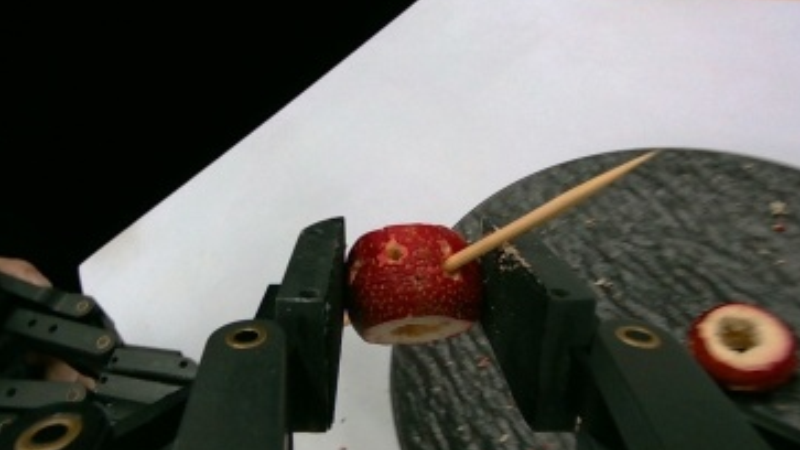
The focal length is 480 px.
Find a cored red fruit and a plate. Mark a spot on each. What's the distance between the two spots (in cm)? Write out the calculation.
Cored red fruit: pixel (408, 285), depth ≈ 9.0 cm
Plate: pixel (679, 248), depth ≈ 21.3 cm
Difference in the image plane ≈ 13.1 cm
Depth difference = 21.3 - 9.0 = 12.3 cm
Total distance = √(difference in the image plane² + depth difference²) = √(13.1² + 12.3²) = 18.0 cm
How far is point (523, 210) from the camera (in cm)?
25.5
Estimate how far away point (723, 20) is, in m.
0.306
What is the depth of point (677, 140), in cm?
26.6
